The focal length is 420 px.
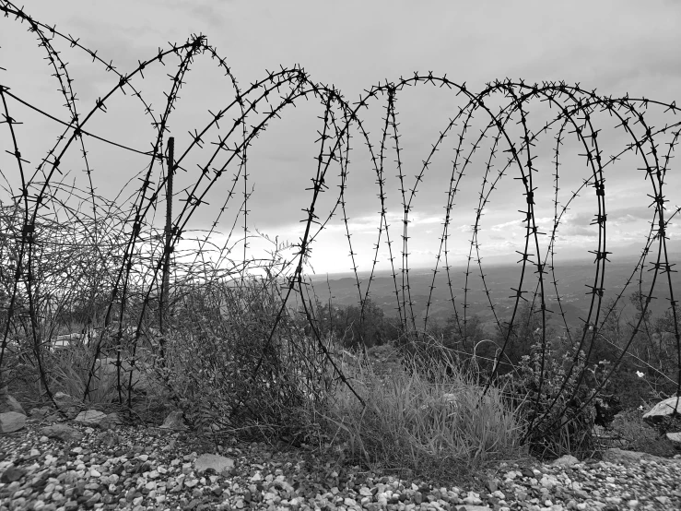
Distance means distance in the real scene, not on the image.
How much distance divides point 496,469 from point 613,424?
115 inches

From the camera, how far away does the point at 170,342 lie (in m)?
3.04

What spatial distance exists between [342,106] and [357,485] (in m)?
2.64

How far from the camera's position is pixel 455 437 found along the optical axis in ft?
9.34

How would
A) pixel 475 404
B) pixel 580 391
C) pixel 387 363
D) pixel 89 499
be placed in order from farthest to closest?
1. pixel 387 363
2. pixel 580 391
3. pixel 475 404
4. pixel 89 499

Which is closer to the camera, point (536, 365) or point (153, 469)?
point (153, 469)

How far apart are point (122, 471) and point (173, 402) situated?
2.35 feet

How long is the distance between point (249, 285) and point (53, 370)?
1812mm

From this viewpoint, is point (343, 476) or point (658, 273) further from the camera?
point (658, 273)

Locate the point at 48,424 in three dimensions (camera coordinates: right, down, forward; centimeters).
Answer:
(-192, 111, 279)

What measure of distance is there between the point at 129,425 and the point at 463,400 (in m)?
2.35

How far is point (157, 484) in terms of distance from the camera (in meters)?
2.24

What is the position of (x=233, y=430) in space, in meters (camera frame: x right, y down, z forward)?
(-0.66, 1.08, 2.62)

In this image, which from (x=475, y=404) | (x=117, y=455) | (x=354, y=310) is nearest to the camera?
(x=117, y=455)

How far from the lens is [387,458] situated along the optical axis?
2586 millimetres

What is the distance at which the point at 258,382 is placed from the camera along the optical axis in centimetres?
294

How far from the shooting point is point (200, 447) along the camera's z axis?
2639 mm

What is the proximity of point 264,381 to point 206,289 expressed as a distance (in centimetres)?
97

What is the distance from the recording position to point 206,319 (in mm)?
3021

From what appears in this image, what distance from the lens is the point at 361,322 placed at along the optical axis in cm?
420

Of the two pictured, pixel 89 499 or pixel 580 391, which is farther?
pixel 580 391

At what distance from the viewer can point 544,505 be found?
232 cm

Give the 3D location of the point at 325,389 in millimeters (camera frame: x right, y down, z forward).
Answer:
(-106, 965, 3053)
